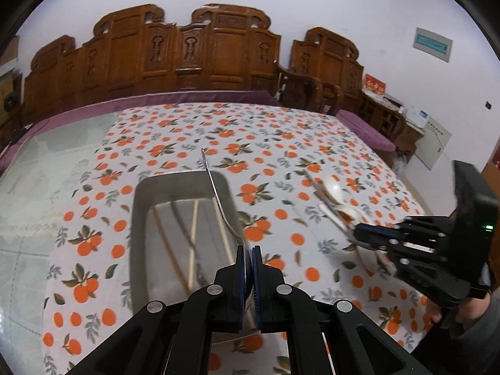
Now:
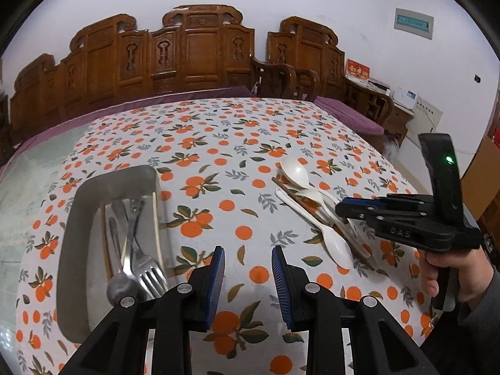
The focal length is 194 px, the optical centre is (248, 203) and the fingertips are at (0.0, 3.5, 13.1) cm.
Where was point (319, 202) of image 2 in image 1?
[352, 217]
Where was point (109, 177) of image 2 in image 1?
[171, 177]
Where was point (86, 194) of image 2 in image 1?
[145, 192]
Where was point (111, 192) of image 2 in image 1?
[169, 192]
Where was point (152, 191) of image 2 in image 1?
[212, 195]
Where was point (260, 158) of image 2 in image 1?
[302, 172]
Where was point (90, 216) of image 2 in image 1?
[144, 213]
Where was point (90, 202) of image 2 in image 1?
[147, 200]
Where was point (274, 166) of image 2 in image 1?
[314, 180]
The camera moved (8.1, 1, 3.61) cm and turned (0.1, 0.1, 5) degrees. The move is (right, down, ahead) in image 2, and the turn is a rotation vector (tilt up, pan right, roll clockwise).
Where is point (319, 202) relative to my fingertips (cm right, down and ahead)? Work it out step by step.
Same point in image 1: (352, 217)
Lens distortion: too large to triangulate
Depth ≈ 26.2 cm
Right of the camera ≈ 10.0 cm
Down from the camera ≈ -0.1 cm
Offset = (right, down, depth) - fingertips = (10.0, -0.1, 26.2) - (0.0, 3.5, 13.1) = (10.0, -3.6, 13.1) cm
If I closed now, would that point be between the fingertips? no
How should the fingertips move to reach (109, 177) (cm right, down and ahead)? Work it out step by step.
Same point in image 1: (171, 177)
Lens distortion: too large to triangulate
Depth ≈ 21.2 cm
Right of the camera ≈ -18.9 cm
Down from the camera ≈ -3.6 cm
Offset = (right, down, depth) - fingertips = (-18.9, -3.6, 21.2) - (0.0, 3.5, 13.1) = (-18.9, -7.1, 8.1) cm
If I closed now, would that point be between the fingertips? no
